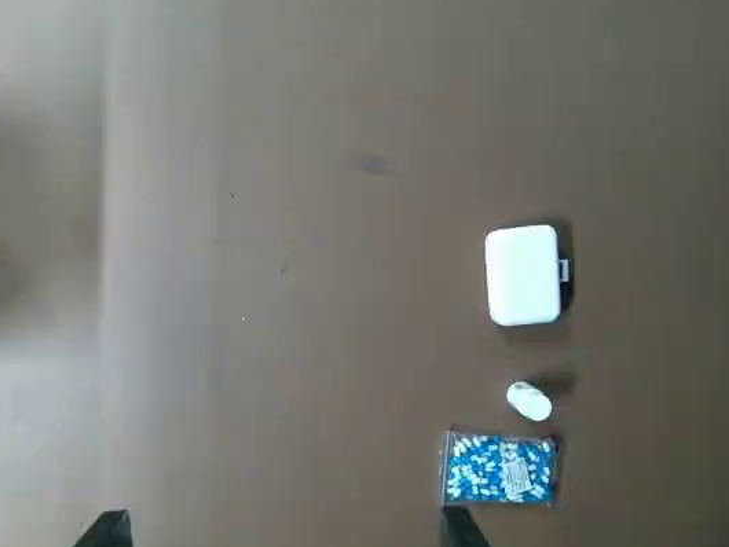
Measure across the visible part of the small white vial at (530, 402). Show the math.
Real size ~ 5.8 cm
Endpoints: (512, 384), (547, 419)
Size in pixels = sqrt((547 - 512)**2 + (419 - 384)**2) = 49 px
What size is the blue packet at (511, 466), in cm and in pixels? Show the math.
Real size ~ 14.0 cm
Endpoints: (442, 466), (557, 466)
Size in pixels = 557 - 442 = 115 px
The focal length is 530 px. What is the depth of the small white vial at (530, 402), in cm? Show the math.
Distance from the camera = focal length * real size / size in pixels = 530 * 5.8 / 49 = 62.7 cm
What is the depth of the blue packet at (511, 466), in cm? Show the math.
Distance from the camera = focal length * real size / size in pixels = 530 * 14.0 / 115 = 64.5 cm
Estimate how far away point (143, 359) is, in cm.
63.5
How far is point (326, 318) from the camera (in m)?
0.628
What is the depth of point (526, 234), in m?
0.584
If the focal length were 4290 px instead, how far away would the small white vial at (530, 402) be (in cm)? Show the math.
Distance from the camera = focal length * real size / size in pixels = 4290 * 5.8 / 49 = 507.8 cm
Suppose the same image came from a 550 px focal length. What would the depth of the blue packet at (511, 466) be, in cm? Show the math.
Distance from the camera = focal length * real size / size in pixels = 550 * 14.0 / 115 = 67.0 cm
